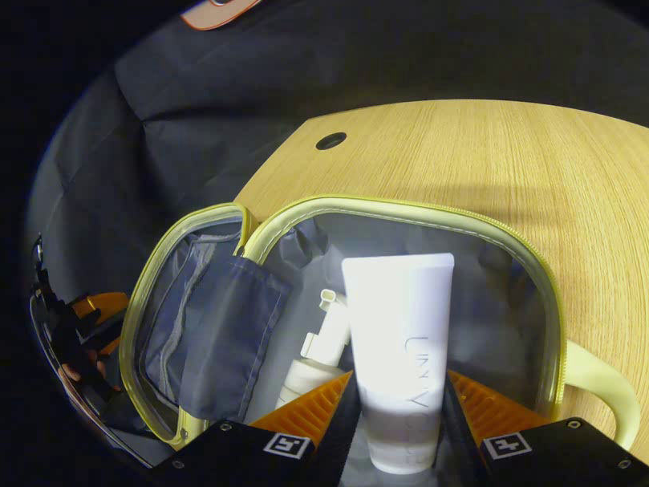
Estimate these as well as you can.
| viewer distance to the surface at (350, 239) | 0.193m |
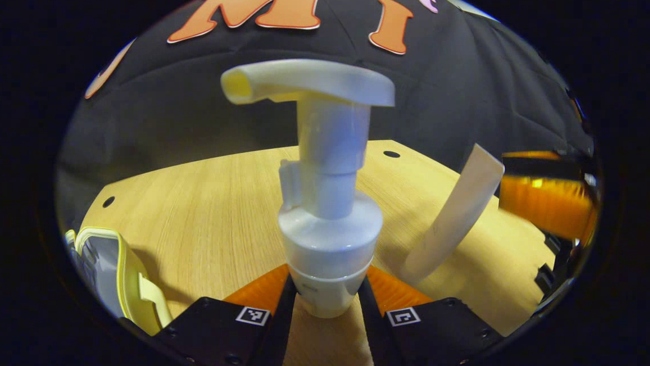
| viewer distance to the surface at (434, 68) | 0.457m |
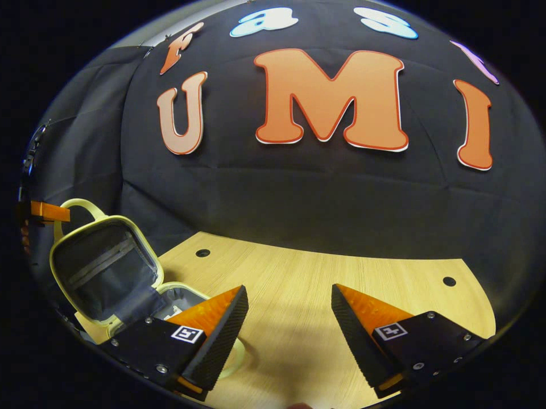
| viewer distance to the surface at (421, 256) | 0.455m |
